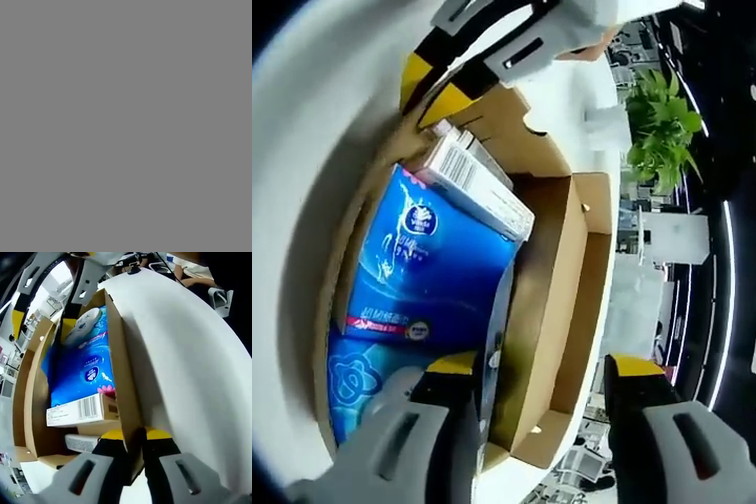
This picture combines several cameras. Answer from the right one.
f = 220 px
What distance is there between the point at column 603, row 321 and the potted plant @ column 661, row 110? Answer in a sentence. That's roughly 78.0 cm.
When you look at this picture and think about how far things are from the camera, which would you say is nearer, the potted plant @ column 661, row 110 or the blue tissue pack @ column 421, row 272? Answer in a sentence. The blue tissue pack is nearer the lens.
what's the real distance the blue tissue pack @ column 421, row 272 to the box @ column 557, row 252
Tell me briefly. approx 11.9 cm
Range to the box @ column 557, row 252? Tell me briefly. Around 19.4 cm.
Would you say the point at column 685, row 347 is behind the point at column 699, row 353, depth-wise, from the camera's view? Yep.
